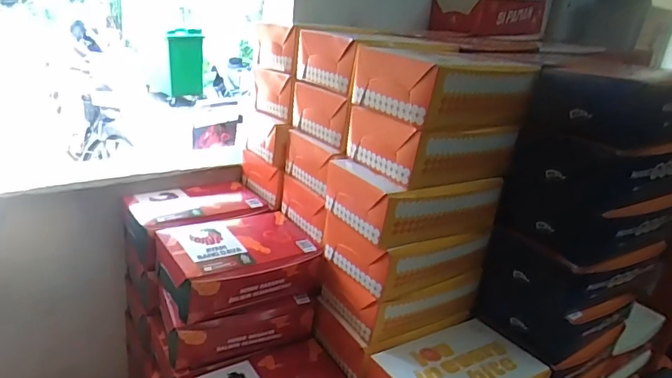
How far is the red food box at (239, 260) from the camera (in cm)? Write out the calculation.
Edge pixels: (159, 284), (318, 244)
Physical size ≈ 20.2 cm
Size in pixels = √((318 − 159)² + (284 − 244)²) = 164 px
Focal length ≈ 480 px
Depth = focal length × physical size / size in pixels = 480 × 20.2 / 164 = 59.1 cm
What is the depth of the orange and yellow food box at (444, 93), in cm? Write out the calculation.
Edge pixels: (353, 83), (528, 99)
Physical size ≈ 19.4 cm
Size in pixels = √((528 − 353)² + (99 − 83)²) = 176 px
Depth = focal length × physical size / size in pixels = 480 × 19.4 / 176 = 52.9 cm
